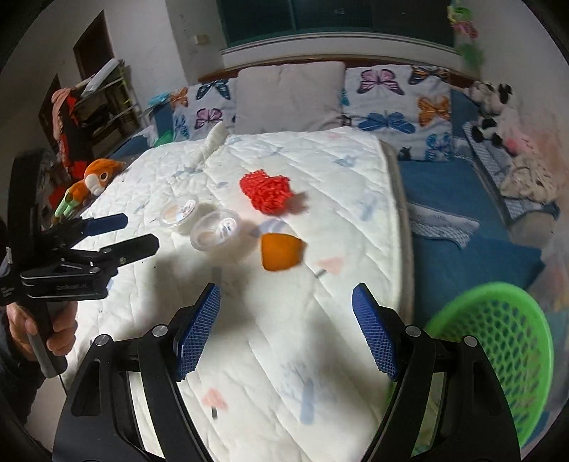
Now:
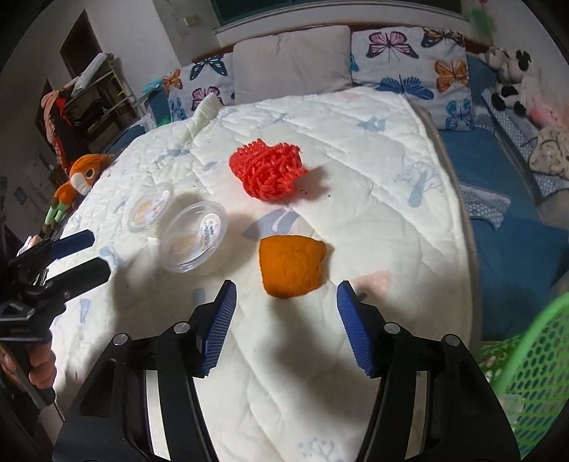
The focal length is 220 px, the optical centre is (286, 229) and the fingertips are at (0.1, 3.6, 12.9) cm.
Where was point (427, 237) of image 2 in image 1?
[371, 239]
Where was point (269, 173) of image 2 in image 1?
[269, 195]
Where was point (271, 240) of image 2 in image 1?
[268, 237]
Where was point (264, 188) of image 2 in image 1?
[265, 204]
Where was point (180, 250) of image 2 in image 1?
[204, 240]
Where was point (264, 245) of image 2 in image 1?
[264, 239]
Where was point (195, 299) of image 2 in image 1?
[213, 275]
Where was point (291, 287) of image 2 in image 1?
[279, 265]
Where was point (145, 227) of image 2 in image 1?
[174, 225]
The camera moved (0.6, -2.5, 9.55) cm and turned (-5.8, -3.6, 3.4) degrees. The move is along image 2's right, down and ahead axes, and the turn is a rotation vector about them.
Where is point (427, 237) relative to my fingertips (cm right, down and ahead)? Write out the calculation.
Same point in image 1: (371, 239)
Lens distortion: too large to triangulate
Depth by eye ≈ 14.5 cm
Right of the camera ≈ 11.0 cm
Down from the camera ≈ 0.6 cm
From the fingertips = (right, down, depth) - fingertips = (11.0, 0.6, 14.5) - (0.1, 3.6, 12.9) = (10.9, -3.0, 1.6) cm
Would closing now pinch that exact spot? no
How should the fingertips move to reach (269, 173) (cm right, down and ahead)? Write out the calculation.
Same point in image 1: (269, 195)
Lens distortion: small
Without the rotation = (269, 195) rotated by (5.8, 3.6, -3.4) degrees = (280, 173)
Shift in x = 280 - 269 = 11 px
Pixels from centre = 280 - 286 = -6 px
Depth = (focal length · move right - pixels from centre · move ahead) / shift = (220 · 0.6 - (-6) · 9.55) / 11 = (132 - (-57.3)) / 11 = 189.3 / 11 = 17.2 cm
Right of the camera = (x - centre x) · depth / focal length = (269 - 286) · 17.2 / 220 = -1.3 cm
Down from the camera = (y - centre y) · depth / focal length = (173 - 229) · 17.2 / 220 = -4.4 cm
From the fingertips = (right, down, depth) - fingertips = (-1.3, -4.4, 17.2) - (0.1, 3.6, 12.9) = (-1.4, -8.0, 4.3) cm
Would closing now pinch that exact spot? no
